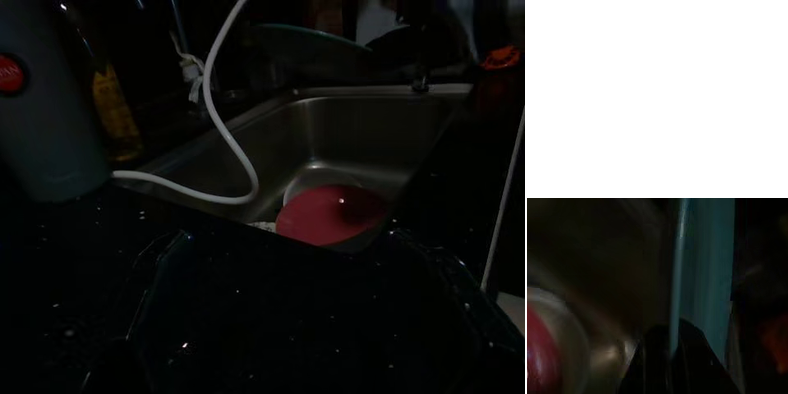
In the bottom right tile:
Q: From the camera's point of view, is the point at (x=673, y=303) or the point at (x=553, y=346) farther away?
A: The point at (x=553, y=346)
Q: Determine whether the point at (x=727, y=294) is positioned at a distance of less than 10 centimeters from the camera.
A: No
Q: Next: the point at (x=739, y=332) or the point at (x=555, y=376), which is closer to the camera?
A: The point at (x=555, y=376)
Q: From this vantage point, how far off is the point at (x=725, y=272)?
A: 22.3 centimeters
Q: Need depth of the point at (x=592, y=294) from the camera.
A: 50.8 centimeters
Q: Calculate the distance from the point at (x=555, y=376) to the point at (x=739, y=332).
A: 30.8 centimeters
